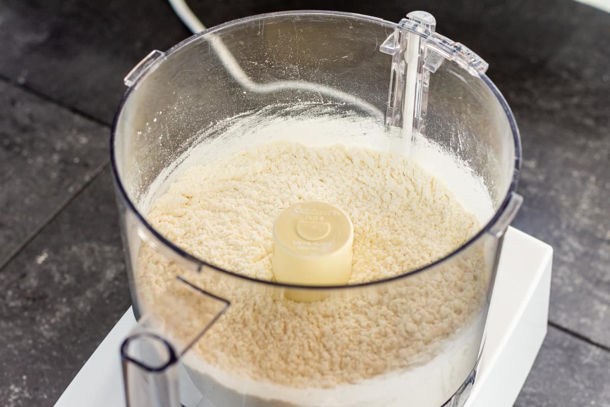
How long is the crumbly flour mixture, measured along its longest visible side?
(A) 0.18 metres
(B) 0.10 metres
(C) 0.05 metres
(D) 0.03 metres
(A)
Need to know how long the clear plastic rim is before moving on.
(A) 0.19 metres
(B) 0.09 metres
(A)
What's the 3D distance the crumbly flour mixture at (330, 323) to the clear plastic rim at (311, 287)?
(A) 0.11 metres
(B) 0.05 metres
(B)
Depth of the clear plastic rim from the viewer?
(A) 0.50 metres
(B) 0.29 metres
(A)
